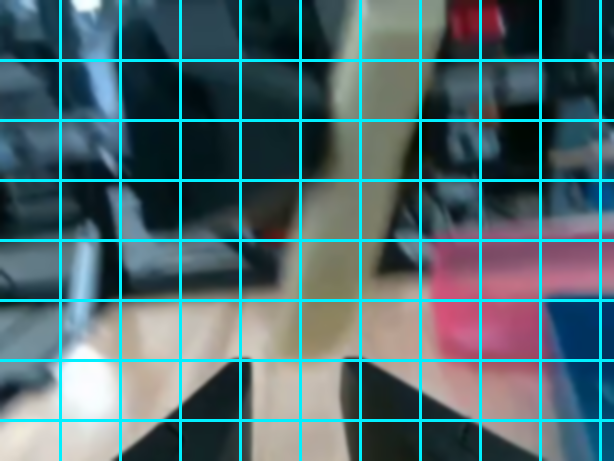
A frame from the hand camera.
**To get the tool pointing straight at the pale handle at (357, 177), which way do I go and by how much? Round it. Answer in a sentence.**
The planar move that aligns the end effector with the pale handle at (357, 177) is 0.01 m to the right and 0.04 m up.

